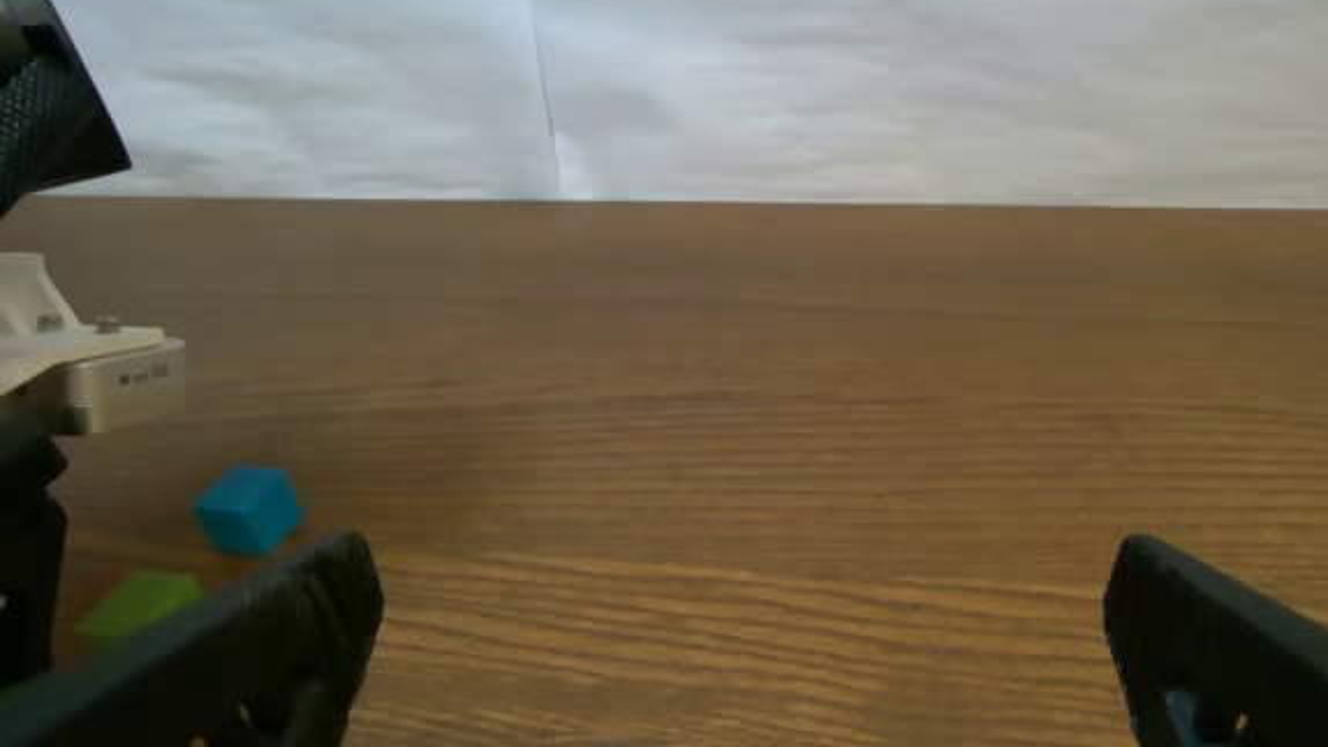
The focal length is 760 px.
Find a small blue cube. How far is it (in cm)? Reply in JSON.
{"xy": [248, 512], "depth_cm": 31.9}
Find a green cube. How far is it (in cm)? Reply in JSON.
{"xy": [151, 595], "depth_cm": 27.5}
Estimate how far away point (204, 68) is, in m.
0.62
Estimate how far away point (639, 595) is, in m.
0.30
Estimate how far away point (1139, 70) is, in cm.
54.1
